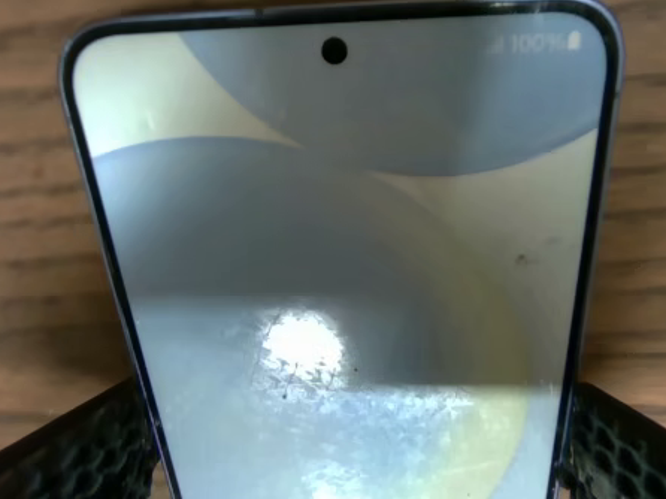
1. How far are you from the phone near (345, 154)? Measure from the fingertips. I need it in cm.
5.2 cm
